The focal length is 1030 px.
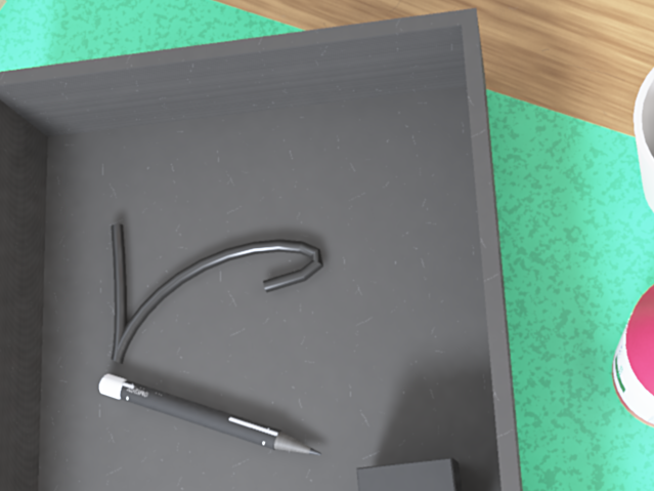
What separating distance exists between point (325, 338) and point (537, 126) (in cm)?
15.9

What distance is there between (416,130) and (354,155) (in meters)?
0.036

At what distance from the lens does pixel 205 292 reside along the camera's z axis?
558 millimetres

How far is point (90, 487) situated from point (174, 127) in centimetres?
20.2

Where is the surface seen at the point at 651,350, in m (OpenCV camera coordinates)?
(0.125, 0.040, 0.396)

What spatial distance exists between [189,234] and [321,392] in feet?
0.378

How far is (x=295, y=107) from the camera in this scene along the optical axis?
576 millimetres

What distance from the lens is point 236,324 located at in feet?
1.804

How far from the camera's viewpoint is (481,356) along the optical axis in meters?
0.520

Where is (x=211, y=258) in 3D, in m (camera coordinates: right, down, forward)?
(-0.062, 0.007, 0.555)

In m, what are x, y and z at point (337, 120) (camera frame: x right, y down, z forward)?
(0.006, -0.069, 0.569)

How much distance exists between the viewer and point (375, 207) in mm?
551

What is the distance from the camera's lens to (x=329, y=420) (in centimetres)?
52.7

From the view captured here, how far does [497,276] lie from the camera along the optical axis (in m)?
0.456

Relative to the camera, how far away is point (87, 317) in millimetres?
568

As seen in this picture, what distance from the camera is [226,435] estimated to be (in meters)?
0.536

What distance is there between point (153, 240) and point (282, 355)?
10.0cm
